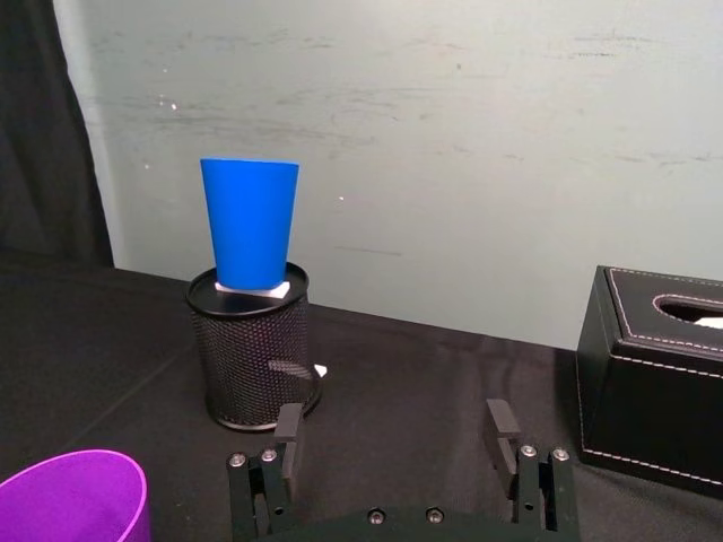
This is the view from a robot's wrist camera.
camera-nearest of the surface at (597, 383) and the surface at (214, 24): The surface at (597, 383)
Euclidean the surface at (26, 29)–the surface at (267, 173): 757 millimetres
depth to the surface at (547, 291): 704 millimetres
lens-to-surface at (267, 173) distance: 264 millimetres
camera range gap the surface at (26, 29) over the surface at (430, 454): 430 millimetres
